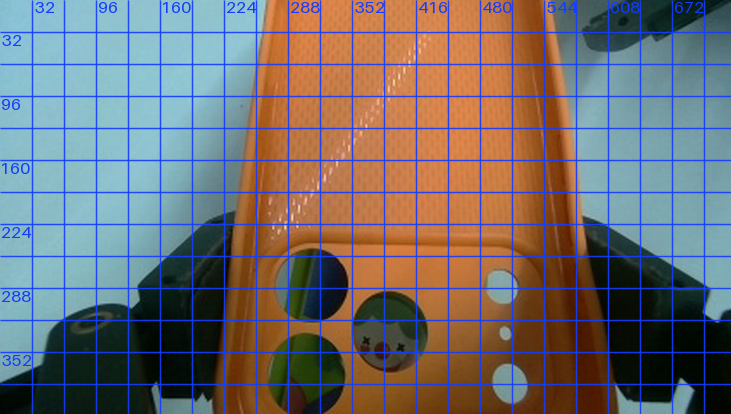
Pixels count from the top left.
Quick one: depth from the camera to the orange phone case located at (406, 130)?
9.3 cm
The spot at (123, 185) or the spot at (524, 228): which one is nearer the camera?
the spot at (524, 228)
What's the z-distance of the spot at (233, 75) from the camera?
18.3 cm
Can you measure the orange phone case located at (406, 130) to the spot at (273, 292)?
4.9 cm
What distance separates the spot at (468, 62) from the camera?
9.9 cm
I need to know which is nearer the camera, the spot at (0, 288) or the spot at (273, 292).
the spot at (273, 292)
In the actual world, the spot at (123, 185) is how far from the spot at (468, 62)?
15.1 cm
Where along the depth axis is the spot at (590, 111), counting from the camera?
18.7 cm
